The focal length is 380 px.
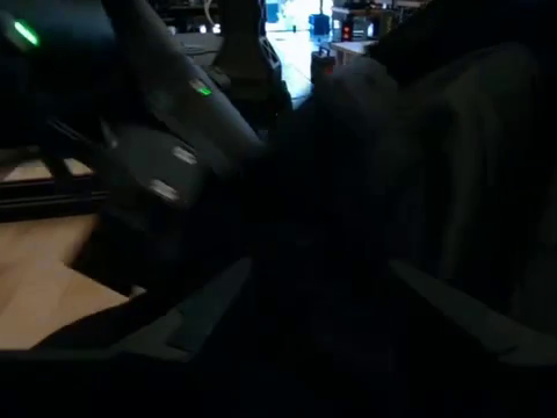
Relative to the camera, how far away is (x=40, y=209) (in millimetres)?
439

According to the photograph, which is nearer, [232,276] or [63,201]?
[232,276]

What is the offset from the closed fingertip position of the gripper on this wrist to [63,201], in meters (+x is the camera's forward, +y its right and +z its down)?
(0.333, -0.265, -0.028)

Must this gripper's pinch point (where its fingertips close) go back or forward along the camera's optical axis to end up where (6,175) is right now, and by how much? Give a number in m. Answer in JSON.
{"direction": "forward", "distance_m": 0.419}

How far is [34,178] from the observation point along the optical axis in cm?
49.1

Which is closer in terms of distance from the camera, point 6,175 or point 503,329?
point 503,329

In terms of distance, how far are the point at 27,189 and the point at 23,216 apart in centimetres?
5.0

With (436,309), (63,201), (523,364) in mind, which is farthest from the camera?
(63,201)

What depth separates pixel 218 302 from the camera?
76mm

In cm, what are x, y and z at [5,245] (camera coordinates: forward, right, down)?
(39.6, -28.9, 3.9)

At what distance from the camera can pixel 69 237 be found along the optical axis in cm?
40.7

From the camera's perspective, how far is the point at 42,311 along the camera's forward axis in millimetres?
315

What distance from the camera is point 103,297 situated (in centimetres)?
32.8

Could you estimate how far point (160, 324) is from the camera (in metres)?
0.066

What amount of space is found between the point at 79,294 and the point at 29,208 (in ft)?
0.573

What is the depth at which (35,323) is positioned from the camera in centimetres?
30.4

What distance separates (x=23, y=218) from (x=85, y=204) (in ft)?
0.231

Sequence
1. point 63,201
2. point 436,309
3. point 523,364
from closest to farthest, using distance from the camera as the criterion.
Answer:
point 523,364 → point 436,309 → point 63,201

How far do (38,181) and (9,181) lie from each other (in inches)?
1.50

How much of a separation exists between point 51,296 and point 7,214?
0.570 ft

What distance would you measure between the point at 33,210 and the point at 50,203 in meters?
0.023

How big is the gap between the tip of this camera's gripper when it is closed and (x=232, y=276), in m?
0.029

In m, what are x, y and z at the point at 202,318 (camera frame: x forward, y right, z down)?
(0.069, -0.014, 0.020)

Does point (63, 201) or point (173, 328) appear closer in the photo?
point (173, 328)

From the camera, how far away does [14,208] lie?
0.437m

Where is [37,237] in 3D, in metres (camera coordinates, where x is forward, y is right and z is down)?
(0.407, -0.262, 0.031)

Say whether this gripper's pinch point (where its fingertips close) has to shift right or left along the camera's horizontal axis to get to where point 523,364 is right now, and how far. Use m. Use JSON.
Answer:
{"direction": "right", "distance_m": 0.024}
